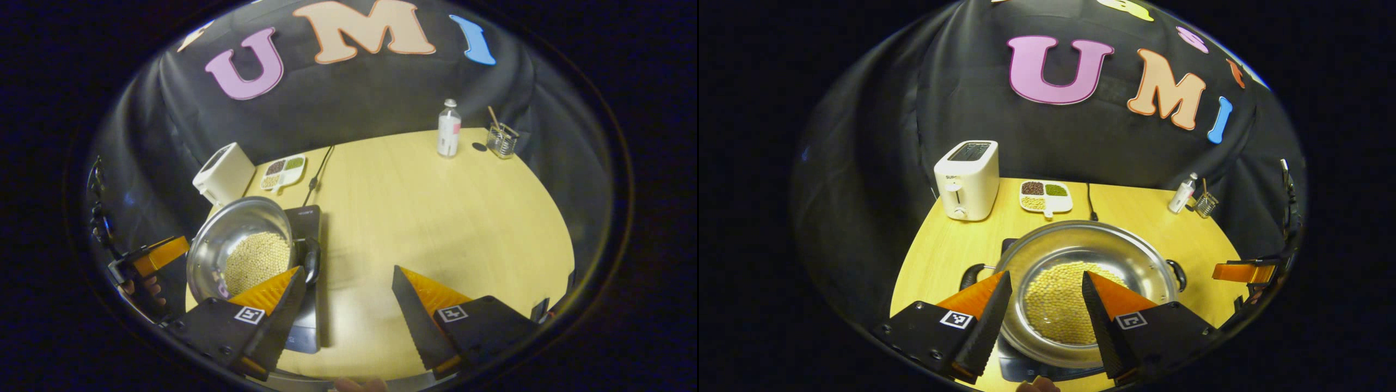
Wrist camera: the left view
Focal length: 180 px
the pot at (237,237) distance from lens - 32.6 cm
range to the black induction cooktop at (308,218) - 34.6 cm
deeper object, point (388,251) vs point (423,124) - Point (423,124)
the yellow table at (435,218) → the black induction cooktop at (308,218) length - 26.7 cm
the yellow table at (435,218) camera depth - 33.8 cm
farther object (point (376,116) | point (488,218)) - Point (376,116)
camera depth of point (457,159) - 43.4 cm
